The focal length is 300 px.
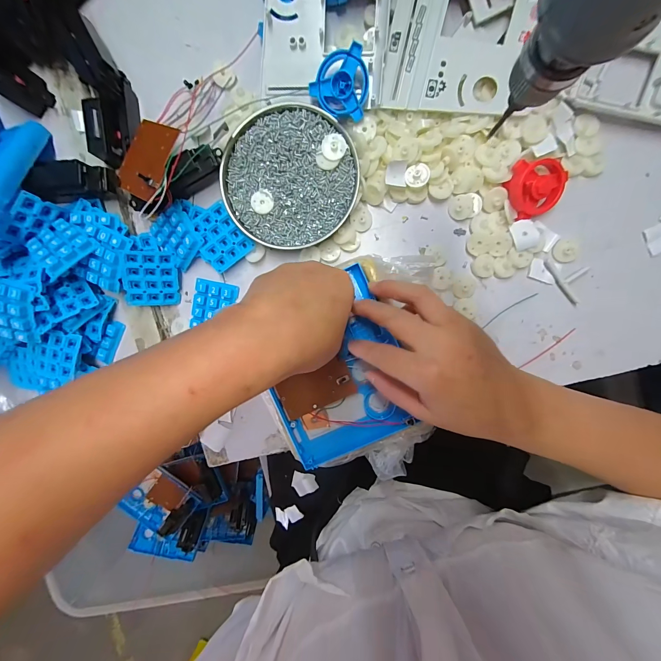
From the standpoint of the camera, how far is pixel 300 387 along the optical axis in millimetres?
298

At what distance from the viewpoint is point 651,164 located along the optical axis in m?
0.289

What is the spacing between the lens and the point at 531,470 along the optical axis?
624 mm

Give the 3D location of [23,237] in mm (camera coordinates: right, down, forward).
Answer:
(-299, -91, 294)

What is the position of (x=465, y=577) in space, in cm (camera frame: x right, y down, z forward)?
(9.6, 17.5, 21.5)

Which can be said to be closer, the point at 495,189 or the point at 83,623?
the point at 495,189

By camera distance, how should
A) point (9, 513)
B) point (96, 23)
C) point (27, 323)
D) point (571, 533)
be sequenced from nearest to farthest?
point (9, 513) → point (571, 533) → point (27, 323) → point (96, 23)

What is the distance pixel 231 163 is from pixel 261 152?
32 mm

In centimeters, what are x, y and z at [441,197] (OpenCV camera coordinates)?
(11.3, -13.5, 30.8)

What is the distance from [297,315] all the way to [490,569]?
228mm

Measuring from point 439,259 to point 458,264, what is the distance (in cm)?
2.0

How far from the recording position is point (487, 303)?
0.315m

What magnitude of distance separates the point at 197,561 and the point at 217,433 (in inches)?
27.05

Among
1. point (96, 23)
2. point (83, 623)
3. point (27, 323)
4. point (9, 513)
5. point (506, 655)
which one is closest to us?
point (9, 513)

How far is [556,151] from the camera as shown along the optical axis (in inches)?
11.23

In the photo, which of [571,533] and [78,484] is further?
[571,533]

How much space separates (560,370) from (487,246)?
0.491 feet

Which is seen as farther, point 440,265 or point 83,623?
point 83,623

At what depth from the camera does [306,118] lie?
29.3 cm

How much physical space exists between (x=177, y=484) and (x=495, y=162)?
2.834 ft

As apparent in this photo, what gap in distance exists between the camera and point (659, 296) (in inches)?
11.78

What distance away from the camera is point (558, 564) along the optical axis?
0.701ft

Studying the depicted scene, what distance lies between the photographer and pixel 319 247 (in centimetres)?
32.0
